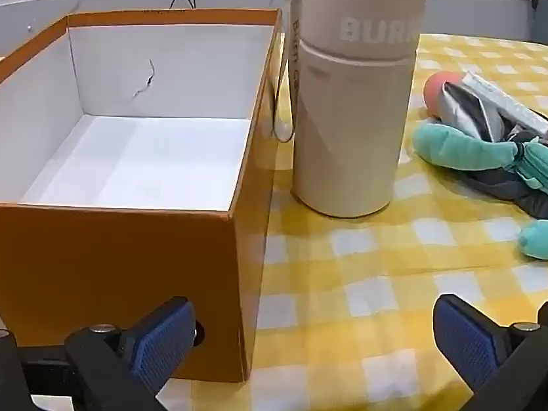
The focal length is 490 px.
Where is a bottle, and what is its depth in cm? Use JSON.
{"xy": [359, 44], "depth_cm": 27.2}
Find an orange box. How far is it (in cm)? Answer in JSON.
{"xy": [81, 169], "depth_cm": 37.5}
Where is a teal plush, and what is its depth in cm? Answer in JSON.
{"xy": [516, 162], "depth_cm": 37.4}
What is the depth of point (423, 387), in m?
0.24
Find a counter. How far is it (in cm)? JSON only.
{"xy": [364, 275], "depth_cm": 30.3}
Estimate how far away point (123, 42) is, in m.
0.41
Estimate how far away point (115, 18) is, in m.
0.39
